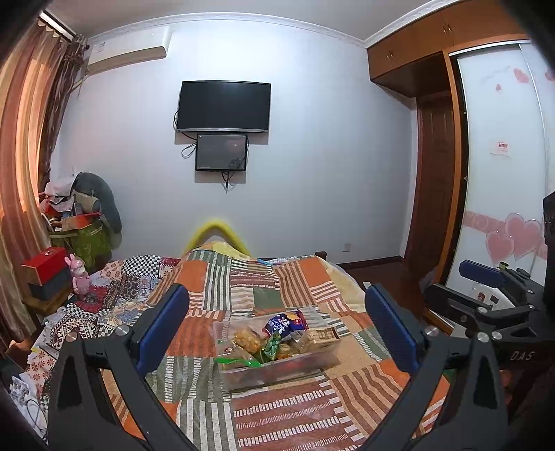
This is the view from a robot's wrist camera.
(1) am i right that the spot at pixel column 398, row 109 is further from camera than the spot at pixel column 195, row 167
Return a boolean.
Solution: true
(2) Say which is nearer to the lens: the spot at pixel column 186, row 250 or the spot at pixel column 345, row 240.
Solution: the spot at pixel column 186, row 250
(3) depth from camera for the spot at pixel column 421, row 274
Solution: around 6.4 feet
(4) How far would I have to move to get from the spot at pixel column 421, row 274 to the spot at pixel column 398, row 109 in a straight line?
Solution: around 6.2 feet
